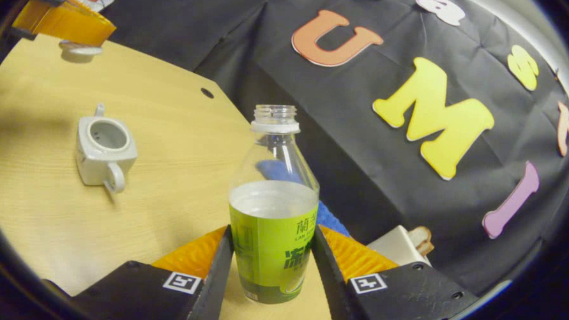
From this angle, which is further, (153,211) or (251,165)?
(153,211)

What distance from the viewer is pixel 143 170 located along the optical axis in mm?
262

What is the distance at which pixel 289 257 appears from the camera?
0.413 ft

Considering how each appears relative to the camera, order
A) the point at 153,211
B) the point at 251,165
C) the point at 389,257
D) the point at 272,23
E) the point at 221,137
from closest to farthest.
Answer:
the point at 251,165 < the point at 153,211 < the point at 389,257 < the point at 221,137 < the point at 272,23

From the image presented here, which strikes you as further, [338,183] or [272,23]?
[272,23]

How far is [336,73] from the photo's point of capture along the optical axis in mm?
658

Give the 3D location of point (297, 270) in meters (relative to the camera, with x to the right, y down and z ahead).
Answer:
(0.011, 0.097, 0.137)

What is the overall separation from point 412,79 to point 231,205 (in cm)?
72.9

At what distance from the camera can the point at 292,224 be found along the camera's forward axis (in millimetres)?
117

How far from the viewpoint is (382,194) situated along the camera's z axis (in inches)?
22.13

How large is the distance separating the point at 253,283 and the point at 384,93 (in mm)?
681

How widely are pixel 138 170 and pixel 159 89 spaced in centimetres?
37.1

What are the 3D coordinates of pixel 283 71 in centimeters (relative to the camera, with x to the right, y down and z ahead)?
(0.0, -38.7, 72.9)

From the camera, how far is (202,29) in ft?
2.522

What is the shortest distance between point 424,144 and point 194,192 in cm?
62.4

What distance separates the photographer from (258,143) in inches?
5.14

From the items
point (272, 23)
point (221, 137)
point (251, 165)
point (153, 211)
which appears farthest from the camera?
point (272, 23)

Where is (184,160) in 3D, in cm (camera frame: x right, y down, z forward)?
(-19.0, 0.4, 35.9)

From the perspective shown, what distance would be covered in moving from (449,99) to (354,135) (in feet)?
1.265

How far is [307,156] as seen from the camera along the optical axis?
26.55 inches

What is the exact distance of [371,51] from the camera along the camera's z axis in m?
0.624

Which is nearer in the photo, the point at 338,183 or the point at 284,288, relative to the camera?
the point at 284,288

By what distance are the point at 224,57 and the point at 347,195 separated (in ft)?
3.000
